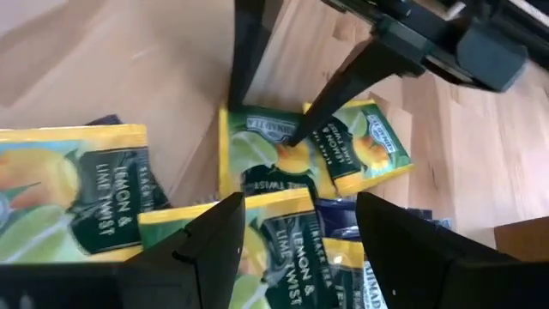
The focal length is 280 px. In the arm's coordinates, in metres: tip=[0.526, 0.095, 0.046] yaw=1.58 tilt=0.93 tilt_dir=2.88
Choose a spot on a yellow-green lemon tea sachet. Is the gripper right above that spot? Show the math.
Yellow-green lemon tea sachet: pixel (283, 277)
Spot straight below the gripper: (280, 223)
Offset right in the picture ~ 0.003 m
Offset up in the picture ~ -0.023 m
Picture right, in the arm's axes = (cos(yaw), sin(yaw)) = (cos(1.58), sin(1.58)) = (-0.009, 1.000)
Picture up, in the arm's axes = (-sin(yaw), cos(yaw)) = (-1.000, -0.009)
Move = offset right * picture right + offset up * picture up = 0.003 * (-0.009, 1.000) + (-0.023) * (-1.000, -0.009) = (0.023, 0.003) m
New position = tip + move = (0.526, 0.095) + (0.023, 0.003) = (0.549, 0.098) m
Distance to move = sqrt(0.023**2 + 0.003**2) = 0.023 m
Lined up (within 0.02 m)? 0.023 >= 0.02, so no
